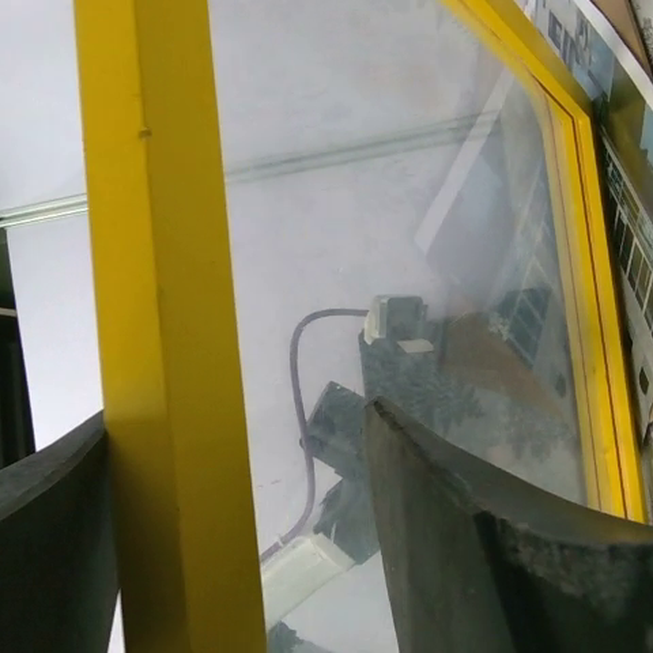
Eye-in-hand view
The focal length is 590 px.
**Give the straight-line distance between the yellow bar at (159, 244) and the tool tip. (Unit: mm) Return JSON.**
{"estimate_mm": 60}

